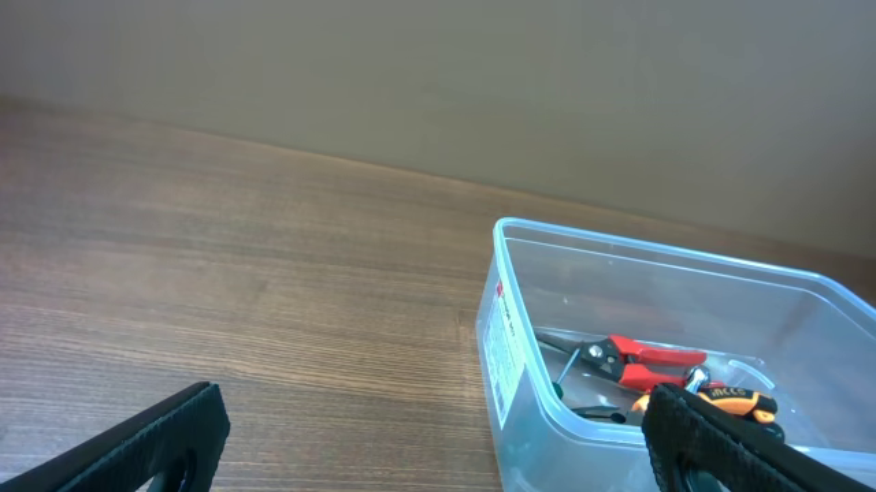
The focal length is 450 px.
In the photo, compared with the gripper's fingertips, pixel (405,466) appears lower.
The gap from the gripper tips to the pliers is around 31.1 centimetres.
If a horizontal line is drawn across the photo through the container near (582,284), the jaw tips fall below it.
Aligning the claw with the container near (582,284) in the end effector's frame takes 11.9 centimetres to the right and 11.8 centimetres down.
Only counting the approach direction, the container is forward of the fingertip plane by 24.7 centimetres.
